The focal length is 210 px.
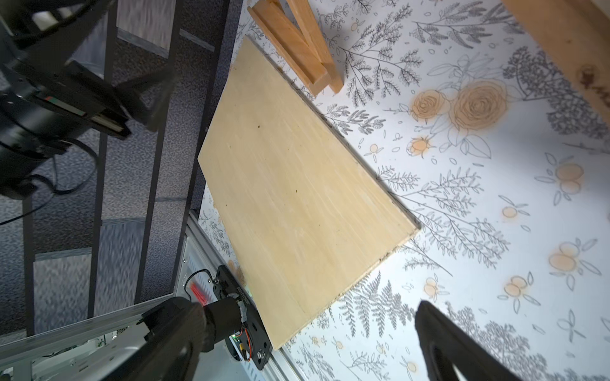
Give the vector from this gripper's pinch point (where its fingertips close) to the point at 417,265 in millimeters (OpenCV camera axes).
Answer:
(111, 20, 122)

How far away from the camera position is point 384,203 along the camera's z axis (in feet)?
0.768

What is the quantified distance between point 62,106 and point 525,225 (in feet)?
1.352

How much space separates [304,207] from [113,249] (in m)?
0.504

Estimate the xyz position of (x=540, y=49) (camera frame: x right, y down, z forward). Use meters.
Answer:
(0.180, -0.103, 0.165)

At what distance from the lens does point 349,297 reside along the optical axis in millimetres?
266

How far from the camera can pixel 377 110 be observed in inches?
9.76

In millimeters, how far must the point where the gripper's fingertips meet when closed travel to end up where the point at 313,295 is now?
218

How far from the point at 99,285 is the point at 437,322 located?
722 millimetres

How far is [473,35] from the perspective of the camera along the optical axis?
19.2 cm

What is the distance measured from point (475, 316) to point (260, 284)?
300 mm

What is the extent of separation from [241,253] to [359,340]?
0.828 feet

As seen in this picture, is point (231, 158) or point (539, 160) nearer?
point (539, 160)

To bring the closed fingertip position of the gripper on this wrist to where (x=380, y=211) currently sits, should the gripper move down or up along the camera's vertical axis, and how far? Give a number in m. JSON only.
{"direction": "up", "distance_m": 0.030}

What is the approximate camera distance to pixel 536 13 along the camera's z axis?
13.1 centimetres

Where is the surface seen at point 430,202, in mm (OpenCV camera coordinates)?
(121, 9, 212)

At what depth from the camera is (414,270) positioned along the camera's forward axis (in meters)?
0.220

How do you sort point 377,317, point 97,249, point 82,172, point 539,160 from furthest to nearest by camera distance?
point 97,249 → point 82,172 → point 377,317 → point 539,160

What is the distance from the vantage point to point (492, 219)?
0.181 meters

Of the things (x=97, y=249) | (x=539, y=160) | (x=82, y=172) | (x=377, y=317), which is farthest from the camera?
(x=97, y=249)

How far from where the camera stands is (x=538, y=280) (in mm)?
163

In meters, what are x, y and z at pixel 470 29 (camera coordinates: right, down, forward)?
(0.147, -0.138, 0.194)

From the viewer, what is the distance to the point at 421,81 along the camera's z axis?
218mm

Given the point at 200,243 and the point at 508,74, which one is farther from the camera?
the point at 200,243

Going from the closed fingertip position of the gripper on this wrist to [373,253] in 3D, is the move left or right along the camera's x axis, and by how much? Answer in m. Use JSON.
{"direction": "right", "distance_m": 0.073}

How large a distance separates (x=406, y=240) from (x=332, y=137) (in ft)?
0.477
